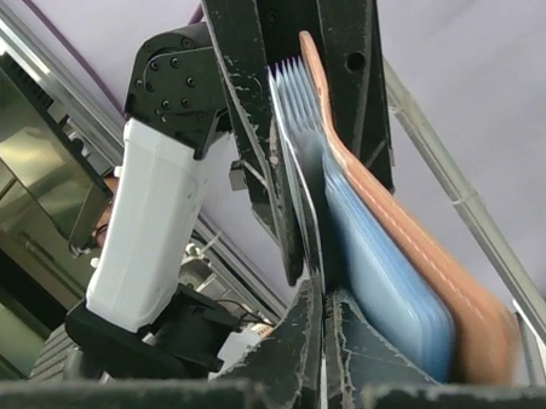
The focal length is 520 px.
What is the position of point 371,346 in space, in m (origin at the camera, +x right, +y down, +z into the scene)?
(0.018, 0.025, 0.091)

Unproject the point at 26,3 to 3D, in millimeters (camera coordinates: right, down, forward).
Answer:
(-318, -262, 730)

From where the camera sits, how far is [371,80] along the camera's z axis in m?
0.222

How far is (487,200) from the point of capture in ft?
2.122

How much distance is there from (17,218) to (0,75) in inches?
177.43

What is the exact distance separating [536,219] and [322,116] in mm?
587

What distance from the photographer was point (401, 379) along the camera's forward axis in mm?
75

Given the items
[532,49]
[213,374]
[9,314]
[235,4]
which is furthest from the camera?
[9,314]

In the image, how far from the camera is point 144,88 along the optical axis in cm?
32.8

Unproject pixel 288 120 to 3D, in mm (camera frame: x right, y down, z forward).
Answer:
(5, -24, 150)

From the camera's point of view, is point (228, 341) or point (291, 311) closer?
point (291, 311)

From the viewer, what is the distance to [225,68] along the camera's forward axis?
20.9 cm

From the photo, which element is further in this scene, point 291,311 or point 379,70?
point 379,70

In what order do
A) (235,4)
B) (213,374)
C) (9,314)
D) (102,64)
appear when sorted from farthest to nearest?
(9,314) → (102,64) → (213,374) → (235,4)

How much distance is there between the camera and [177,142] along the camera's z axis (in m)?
0.346

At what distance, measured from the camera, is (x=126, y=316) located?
1.388 ft

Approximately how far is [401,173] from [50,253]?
4.624 m

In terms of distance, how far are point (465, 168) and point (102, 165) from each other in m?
0.489

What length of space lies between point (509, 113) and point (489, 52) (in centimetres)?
7.5

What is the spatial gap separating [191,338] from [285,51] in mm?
307

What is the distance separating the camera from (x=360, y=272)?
0.397 feet

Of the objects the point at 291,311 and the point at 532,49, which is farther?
the point at 532,49

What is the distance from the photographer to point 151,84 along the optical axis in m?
0.329
